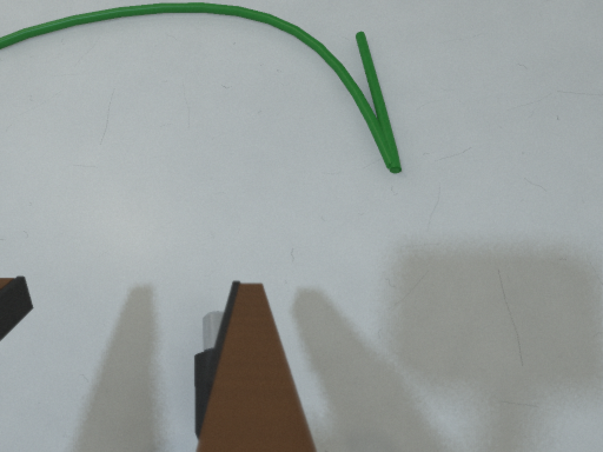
In the tool frame, pixel 574,161 is offset from the fingertips by 161mm right, 13mm up and 83mm forward.
The horizontal and vertical correction to target pixel 4,59 is 114mm left and 51mm up.
For the fingertips to be even with pixel 144,413, the arm must advance 11mm.
Pixel 4,59 is at a depth of 223mm.
To line the gripper up with pixel 144,413 in its own frame, it must move 54mm down.
